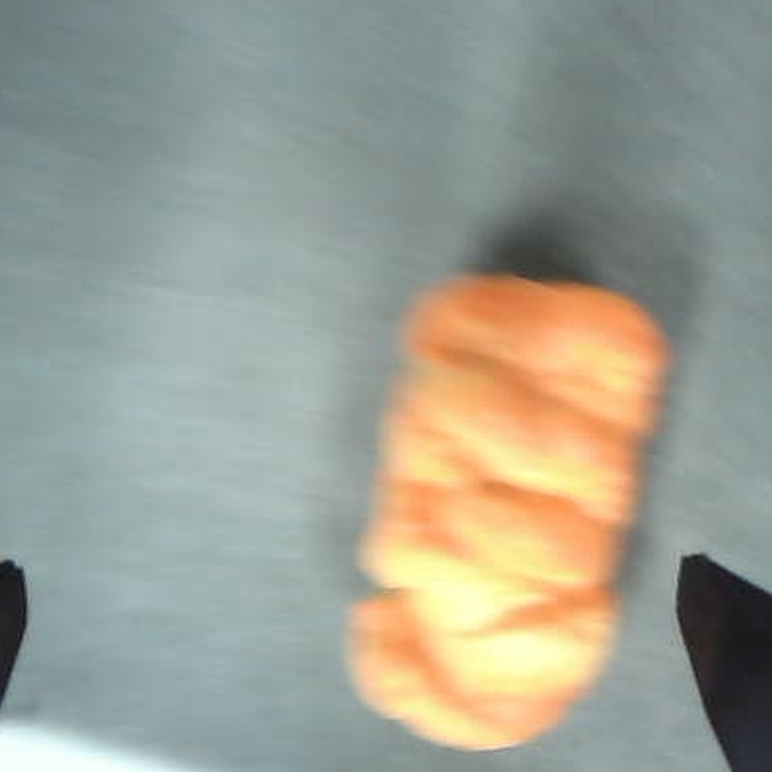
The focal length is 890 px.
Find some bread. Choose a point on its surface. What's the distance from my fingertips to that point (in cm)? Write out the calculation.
Where the fingertips would meet: pixel (358, 587), depth ≈ 12.3 cm
Bread: pixel (513, 513), depth ≈ 20.4 cm
Ahead = object depth - fingertip depth = 20.4 - 12.3 = 8.1 cm
Right of the fingertips ≈ 3.6 cm
Down from the fingertips ≈ 0.2 cm
Distance = √(ahead² + right² + down²) = √(8.1² + 3.6² + 0.2²) = 8.9 cm
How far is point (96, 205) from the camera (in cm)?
26.5
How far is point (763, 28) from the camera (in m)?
0.219
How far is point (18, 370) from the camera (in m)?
0.275
